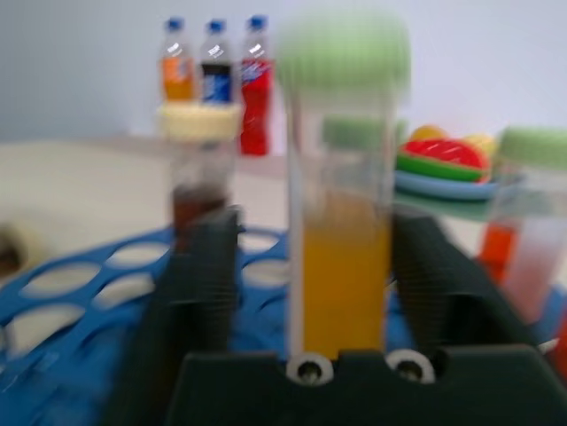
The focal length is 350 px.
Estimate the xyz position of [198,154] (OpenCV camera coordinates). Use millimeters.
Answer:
(-34, -25, 150)

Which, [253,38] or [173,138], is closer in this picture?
[173,138]

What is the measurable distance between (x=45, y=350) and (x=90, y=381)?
20mm

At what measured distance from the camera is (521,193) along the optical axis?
0.446 ft

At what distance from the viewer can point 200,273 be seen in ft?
0.259

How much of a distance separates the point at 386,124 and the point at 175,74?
688mm

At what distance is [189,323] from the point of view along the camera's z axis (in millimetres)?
74

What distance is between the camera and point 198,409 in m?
0.051

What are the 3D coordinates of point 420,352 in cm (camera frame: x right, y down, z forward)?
(3.2, 3.2, 8.0)

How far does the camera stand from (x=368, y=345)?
4.06 inches

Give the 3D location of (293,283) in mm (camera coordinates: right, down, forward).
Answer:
(4, 20, 101)

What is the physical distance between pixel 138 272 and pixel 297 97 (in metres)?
0.121

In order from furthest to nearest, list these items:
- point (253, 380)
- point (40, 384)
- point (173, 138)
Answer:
point (173, 138), point (40, 384), point (253, 380)

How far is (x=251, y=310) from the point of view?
0.141m

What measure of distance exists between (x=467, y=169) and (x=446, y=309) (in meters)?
0.403

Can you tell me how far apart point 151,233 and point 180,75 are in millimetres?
577

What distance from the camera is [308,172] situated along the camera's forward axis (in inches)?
3.63

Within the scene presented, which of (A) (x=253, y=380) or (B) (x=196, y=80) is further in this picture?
(B) (x=196, y=80)

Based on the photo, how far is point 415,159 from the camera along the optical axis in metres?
0.431

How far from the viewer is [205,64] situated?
0.658m

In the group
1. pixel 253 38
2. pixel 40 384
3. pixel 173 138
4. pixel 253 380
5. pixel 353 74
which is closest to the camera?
pixel 253 380

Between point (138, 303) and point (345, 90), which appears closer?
point (345, 90)

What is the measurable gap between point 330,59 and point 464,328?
0.067 m
